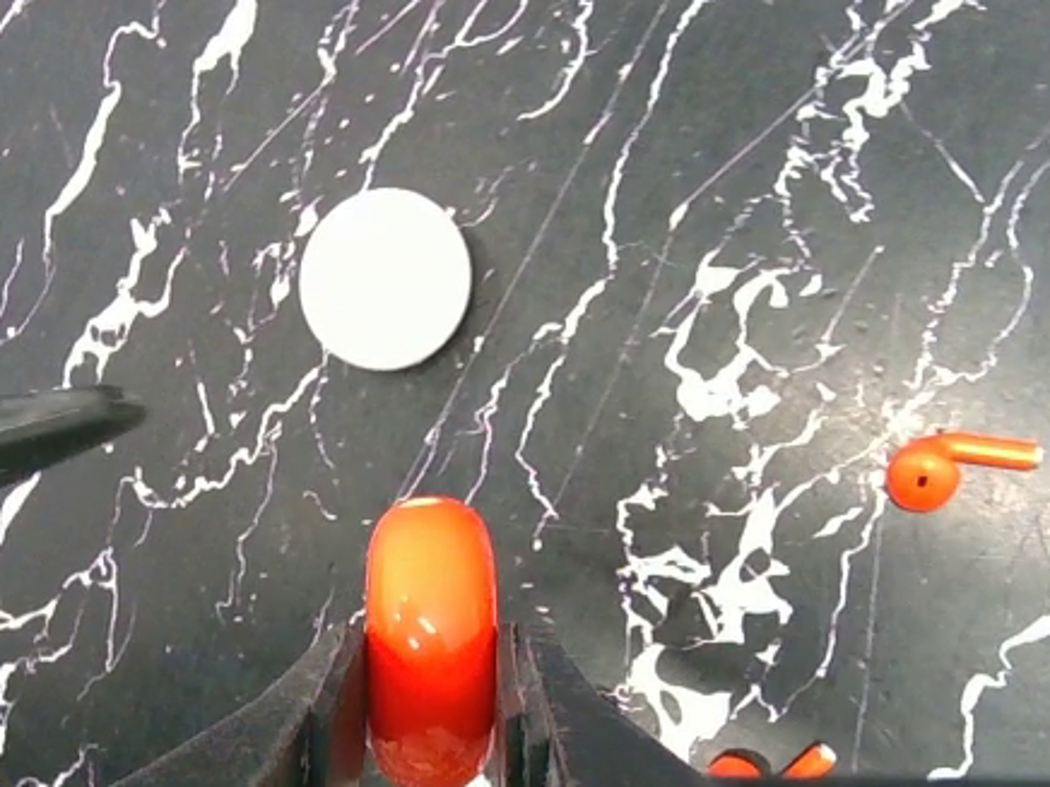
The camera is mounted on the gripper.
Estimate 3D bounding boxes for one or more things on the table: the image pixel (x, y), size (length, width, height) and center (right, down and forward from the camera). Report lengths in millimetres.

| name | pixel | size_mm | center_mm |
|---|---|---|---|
| white round disc | [386, 277] | [48, 47, 17] | [-37, -30, 273] |

